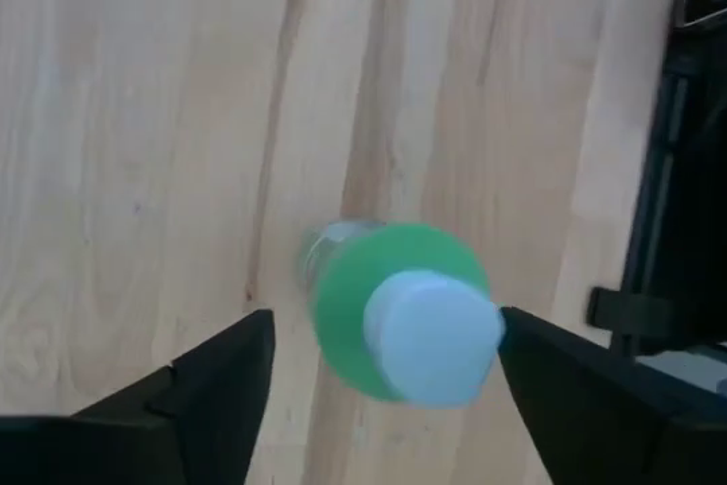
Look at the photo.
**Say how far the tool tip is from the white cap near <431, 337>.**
about 2.2 cm

